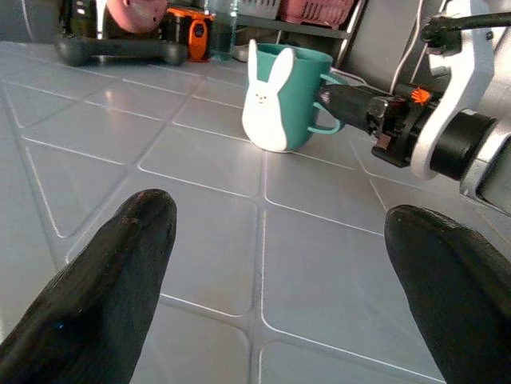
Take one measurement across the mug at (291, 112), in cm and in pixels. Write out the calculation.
True size ≈ 10.4 cm
Opposite edges: (288, 151), (298, 47)
Size in the image = √((298 - 288)² + (151 - 47)²) = 104 px
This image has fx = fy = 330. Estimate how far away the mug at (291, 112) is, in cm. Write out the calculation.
Distance from the camera = focal length · true size / size in the image = 330 · 10.4 / 104 = 33.0 cm
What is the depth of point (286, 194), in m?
0.28
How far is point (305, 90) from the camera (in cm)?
29.8
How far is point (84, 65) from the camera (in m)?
0.48
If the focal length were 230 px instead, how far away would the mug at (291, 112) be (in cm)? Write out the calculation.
Distance from the camera = focal length · true size / size in the image = 230 · 10.4 / 104 = 23.0 cm
